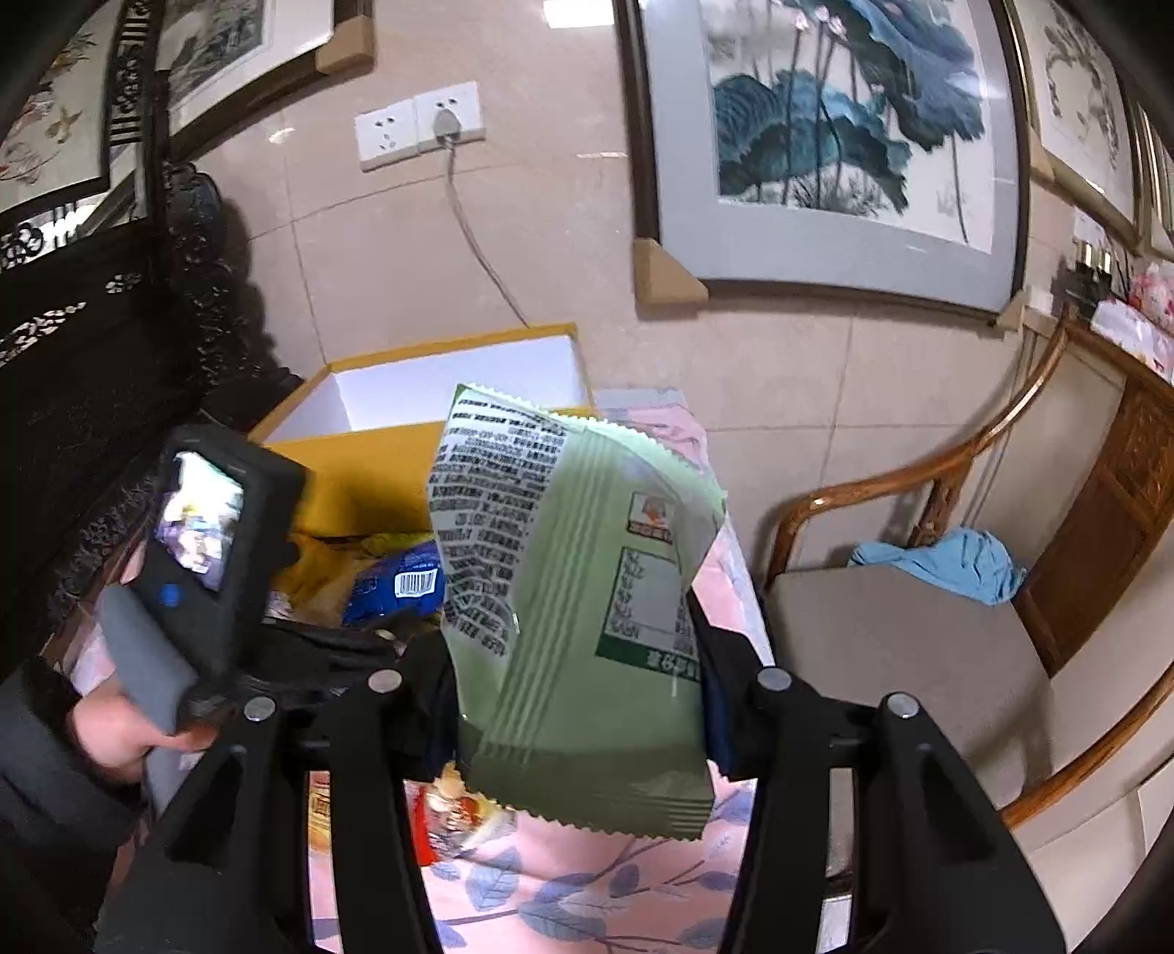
real distance the green bag at pixel (579, 610) to the box at pixel (439, 397) = 50.2 cm
the green bag width estimate = 5.2 cm
